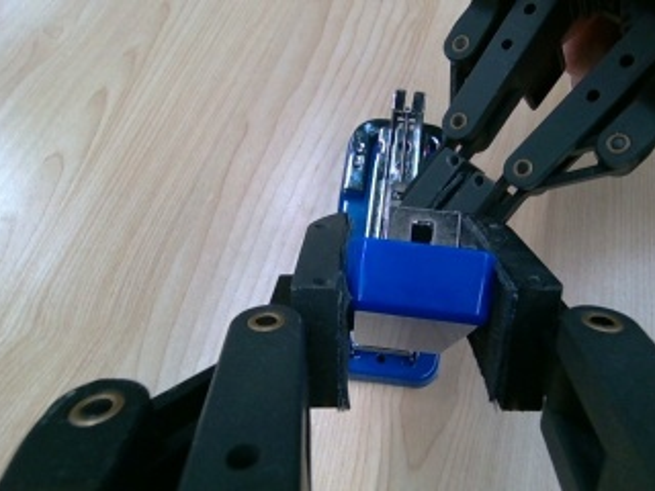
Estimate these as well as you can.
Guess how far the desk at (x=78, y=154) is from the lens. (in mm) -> 253 millimeters
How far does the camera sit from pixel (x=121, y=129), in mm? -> 260 millimeters
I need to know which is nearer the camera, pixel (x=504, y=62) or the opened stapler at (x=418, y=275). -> the opened stapler at (x=418, y=275)
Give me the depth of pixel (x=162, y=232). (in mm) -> 228 millimeters
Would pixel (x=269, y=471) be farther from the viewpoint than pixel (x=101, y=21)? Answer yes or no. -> no
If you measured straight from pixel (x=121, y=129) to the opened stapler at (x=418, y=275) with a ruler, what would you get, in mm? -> 237 millimeters
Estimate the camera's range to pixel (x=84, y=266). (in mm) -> 222 millimeters
